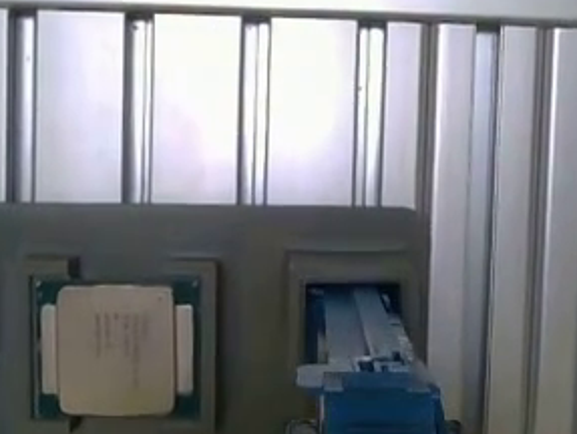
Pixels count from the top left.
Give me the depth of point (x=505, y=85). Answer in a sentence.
I'd say 27.0 cm.

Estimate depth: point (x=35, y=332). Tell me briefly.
Maybe 26.0 cm.

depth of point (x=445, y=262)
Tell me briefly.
Somewhere near 27.3 cm.

